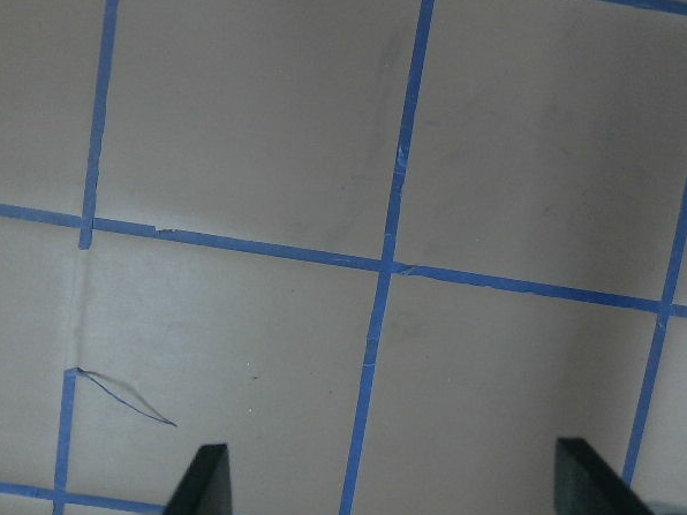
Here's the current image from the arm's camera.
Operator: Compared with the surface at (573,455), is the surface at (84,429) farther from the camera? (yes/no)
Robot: yes
